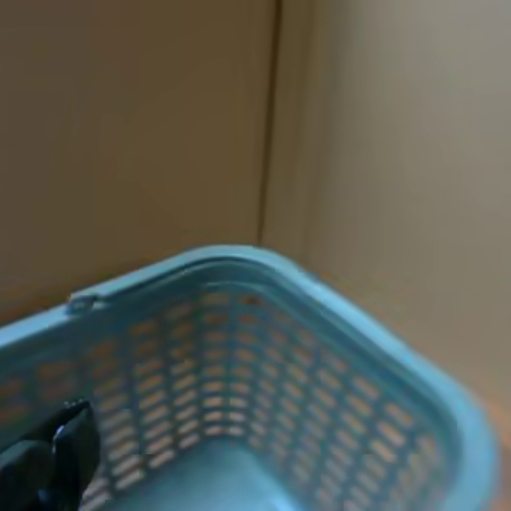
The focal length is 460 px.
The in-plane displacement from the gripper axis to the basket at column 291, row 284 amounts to 1.1 inches left and 5.2 inches down.
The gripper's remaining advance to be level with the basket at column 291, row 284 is 11.3 inches.
